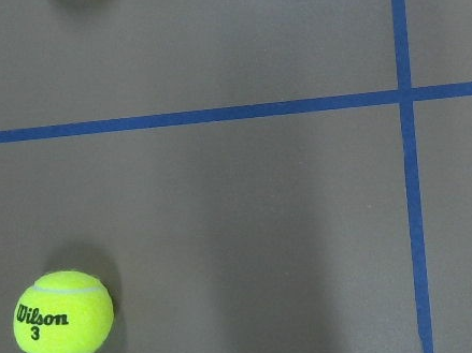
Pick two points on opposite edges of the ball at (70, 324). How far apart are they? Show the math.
True size ~ 6.5 cm
Opposite edges: (32, 286), (96, 350)
Apparent size = sqrt((96 - 32)**2 + (350 - 286)**2) = 91 px
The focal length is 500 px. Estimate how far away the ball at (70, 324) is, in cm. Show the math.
Distance from the camera = focal length * true size / apparent size = 500 * 6.5 / 91 = 35.7 cm
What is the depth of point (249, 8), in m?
0.39
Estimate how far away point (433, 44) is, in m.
0.37
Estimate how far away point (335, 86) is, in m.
0.38
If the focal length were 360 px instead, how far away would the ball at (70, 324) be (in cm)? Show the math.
Distance from the camera = focal length * true size / apparent size = 360 * 6.5 / 91 = 25.7 cm
